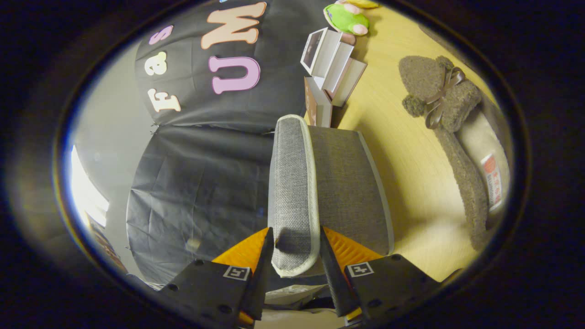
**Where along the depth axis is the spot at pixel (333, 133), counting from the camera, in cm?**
25.5 centimeters

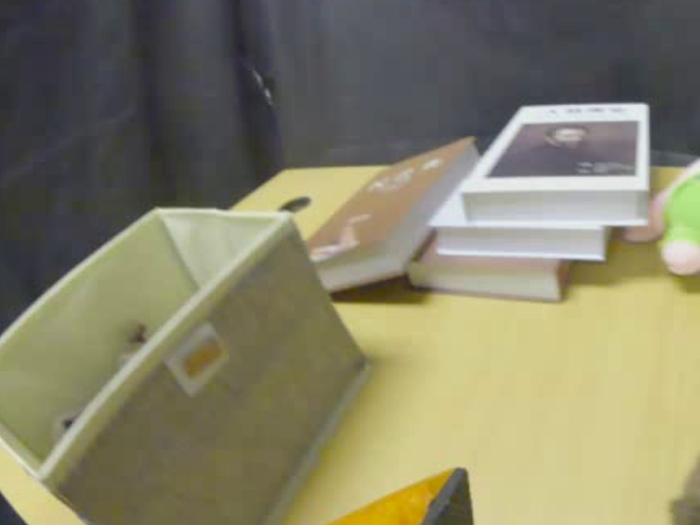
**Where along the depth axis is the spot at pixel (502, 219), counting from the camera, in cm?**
46.6 centimeters

